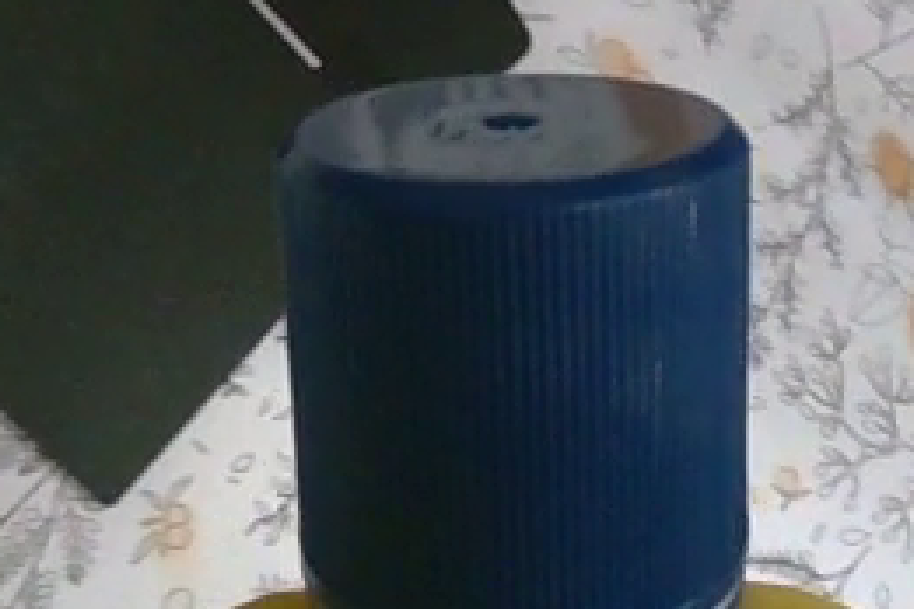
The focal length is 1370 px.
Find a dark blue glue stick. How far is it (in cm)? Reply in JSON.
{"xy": [513, 246], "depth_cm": 6.1}
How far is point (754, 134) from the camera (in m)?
0.396
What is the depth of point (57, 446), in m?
0.261
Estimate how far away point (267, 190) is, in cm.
30.4
